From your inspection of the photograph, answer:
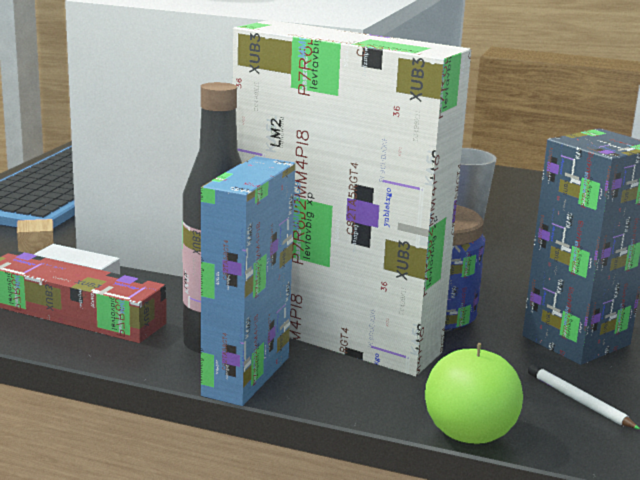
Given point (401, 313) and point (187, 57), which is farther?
point (187, 57)

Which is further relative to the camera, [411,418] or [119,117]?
[119,117]

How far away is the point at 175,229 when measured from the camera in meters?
1.034

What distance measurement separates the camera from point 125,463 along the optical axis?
220.9 centimetres

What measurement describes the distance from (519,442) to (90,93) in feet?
1.752

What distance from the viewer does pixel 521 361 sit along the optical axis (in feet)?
2.978

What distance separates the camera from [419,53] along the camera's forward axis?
790mm

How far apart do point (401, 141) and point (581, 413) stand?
0.863 feet

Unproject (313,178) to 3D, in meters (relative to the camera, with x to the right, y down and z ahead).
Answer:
(-0.005, -0.052, 0.866)

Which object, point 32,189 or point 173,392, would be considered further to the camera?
point 32,189

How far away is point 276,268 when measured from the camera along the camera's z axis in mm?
831

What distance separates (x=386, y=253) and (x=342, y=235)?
43 millimetres

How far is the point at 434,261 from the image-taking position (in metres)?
0.850

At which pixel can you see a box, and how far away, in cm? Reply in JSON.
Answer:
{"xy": [82, 296], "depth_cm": 91.7}

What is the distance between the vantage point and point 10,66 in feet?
10.928

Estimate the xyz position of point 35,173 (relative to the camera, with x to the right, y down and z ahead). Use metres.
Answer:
(-0.358, -0.084, 1.289)

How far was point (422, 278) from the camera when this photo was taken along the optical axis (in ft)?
2.757

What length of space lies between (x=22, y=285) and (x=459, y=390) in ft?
1.402
